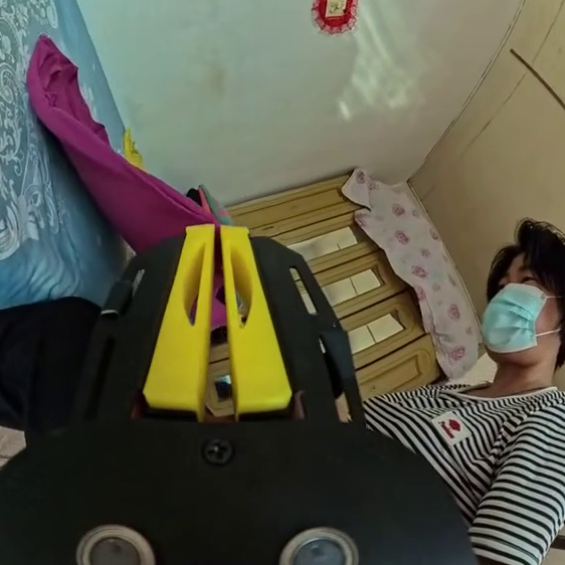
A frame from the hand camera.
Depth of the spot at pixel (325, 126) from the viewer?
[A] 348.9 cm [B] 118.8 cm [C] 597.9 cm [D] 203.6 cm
D
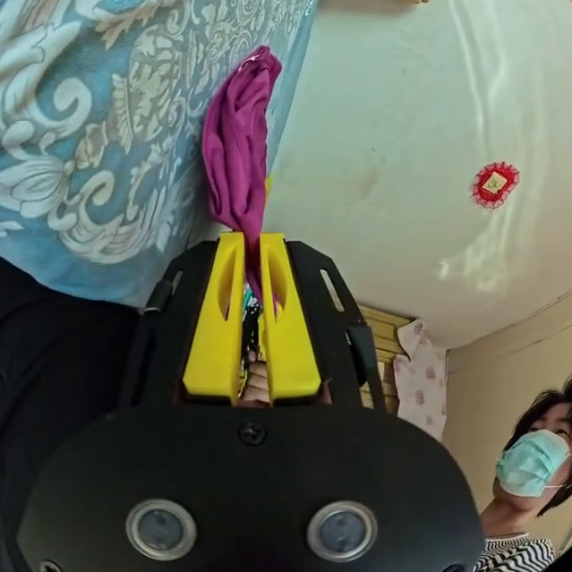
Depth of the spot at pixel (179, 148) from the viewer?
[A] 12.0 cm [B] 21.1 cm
B
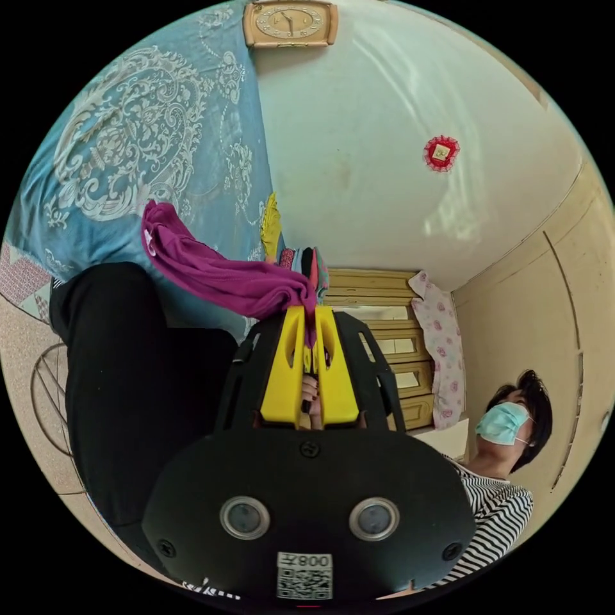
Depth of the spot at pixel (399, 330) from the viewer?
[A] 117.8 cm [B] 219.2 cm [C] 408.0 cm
B
